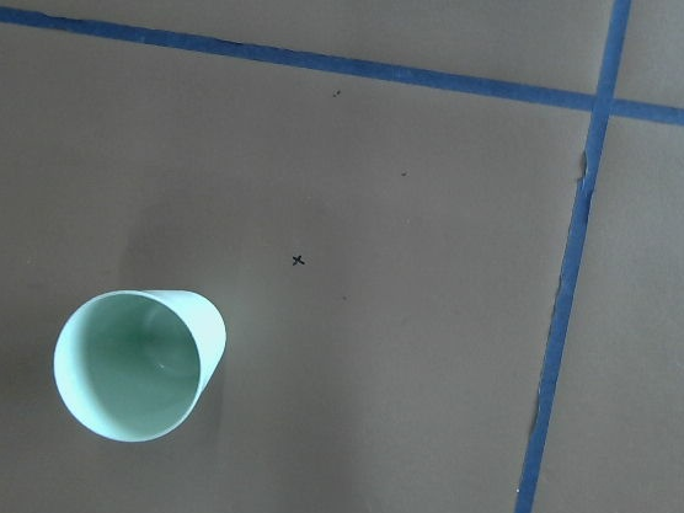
### distance from camera to point [241, 245] in millimetres? Digits only.
361

### From point [16, 313], how far is point [634, 369] in millimetres? Digits only.
394

### Checking: how far is point [570, 51] from my camera right now in millimetres? Digits only.
340

### Depth estimate for point [281, 240], please. Report lengths in millimetres. Digits only.
359

### Point [241, 245] is how far from point [570, 51] in millimetres? Digits only.
233

### Checking: how far is point [600, 474] from my camera right now in millimetres? Digits only.
355

### How far is point [616, 220] from me, looking through this camera in millimetres? Digits only.
345

